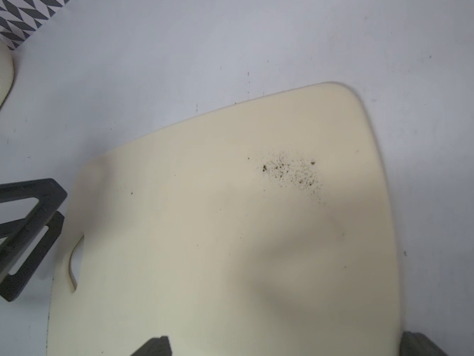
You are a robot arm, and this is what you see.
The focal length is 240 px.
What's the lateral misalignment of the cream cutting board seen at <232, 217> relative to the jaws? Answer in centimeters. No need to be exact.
left 2
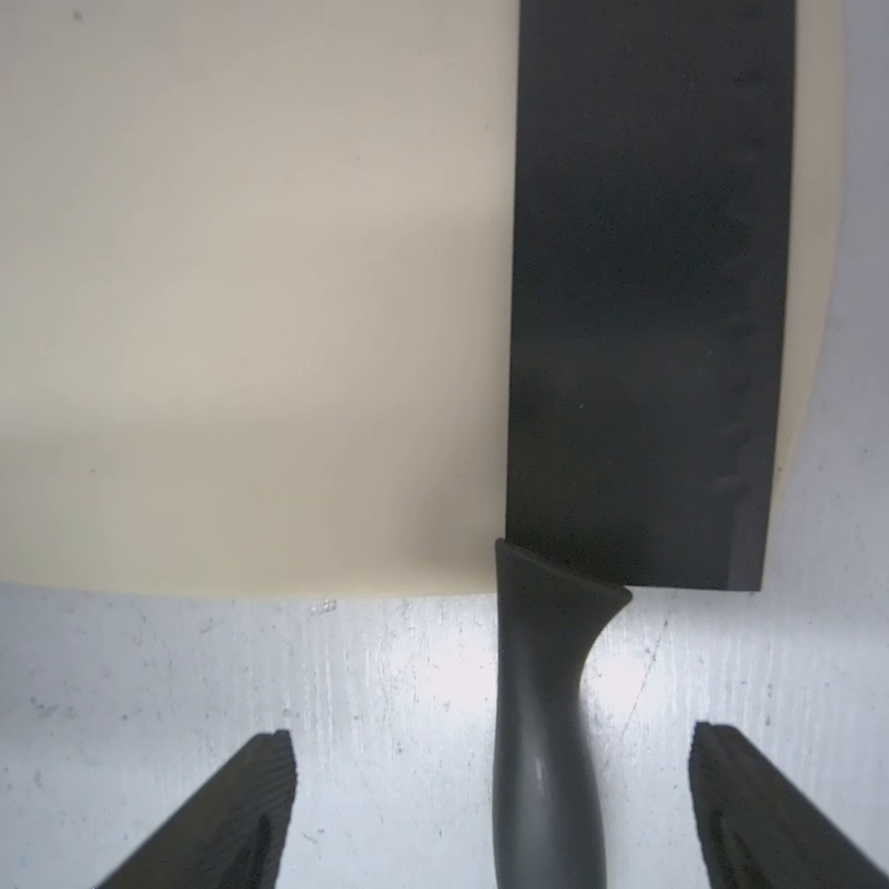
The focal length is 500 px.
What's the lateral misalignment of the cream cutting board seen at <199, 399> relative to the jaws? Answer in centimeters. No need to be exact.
left 7
